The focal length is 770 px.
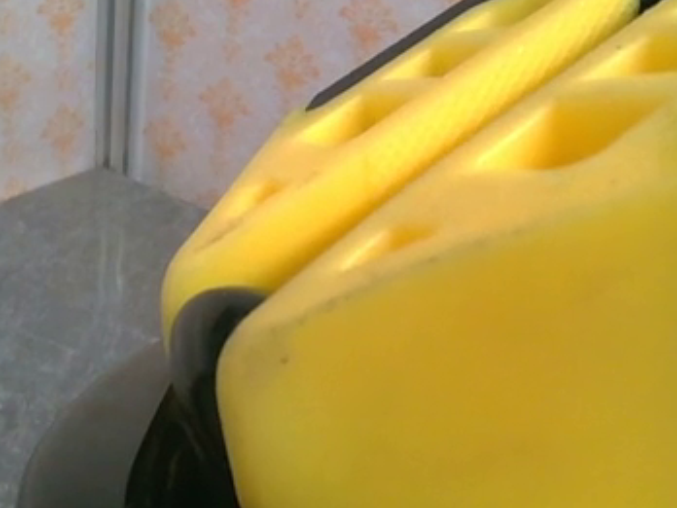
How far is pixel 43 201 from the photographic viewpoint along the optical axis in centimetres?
76.2

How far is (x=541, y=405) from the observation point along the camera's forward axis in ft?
0.149

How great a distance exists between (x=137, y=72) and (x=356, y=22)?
261 millimetres

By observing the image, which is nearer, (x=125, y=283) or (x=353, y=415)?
(x=353, y=415)

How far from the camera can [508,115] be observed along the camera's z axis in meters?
0.061

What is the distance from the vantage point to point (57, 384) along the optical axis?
20.85 inches

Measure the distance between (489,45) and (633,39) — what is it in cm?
1.7

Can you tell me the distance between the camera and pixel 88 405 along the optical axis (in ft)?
0.223

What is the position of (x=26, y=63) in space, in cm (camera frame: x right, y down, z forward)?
(-29.7, -18.0, 75.6)

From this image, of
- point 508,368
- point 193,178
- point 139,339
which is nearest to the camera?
point 508,368

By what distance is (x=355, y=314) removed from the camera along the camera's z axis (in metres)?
0.047

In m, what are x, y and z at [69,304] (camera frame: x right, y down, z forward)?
(-0.215, 0.041, 0.616)

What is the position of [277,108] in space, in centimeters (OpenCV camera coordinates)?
(-6.2, -14.6, 79.6)

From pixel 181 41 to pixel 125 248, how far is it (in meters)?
0.241

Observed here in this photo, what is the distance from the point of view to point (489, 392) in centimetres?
4.6

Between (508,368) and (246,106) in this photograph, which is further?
(246,106)

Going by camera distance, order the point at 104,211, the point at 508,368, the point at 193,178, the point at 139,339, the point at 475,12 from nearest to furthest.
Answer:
the point at 508,368 → the point at 475,12 → the point at 139,339 → the point at 104,211 → the point at 193,178

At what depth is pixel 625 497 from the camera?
4.6cm

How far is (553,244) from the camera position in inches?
1.69

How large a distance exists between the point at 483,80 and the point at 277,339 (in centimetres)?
3.6

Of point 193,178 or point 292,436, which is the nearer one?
point 292,436

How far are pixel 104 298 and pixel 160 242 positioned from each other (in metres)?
0.112

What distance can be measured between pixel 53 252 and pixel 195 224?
14.5cm
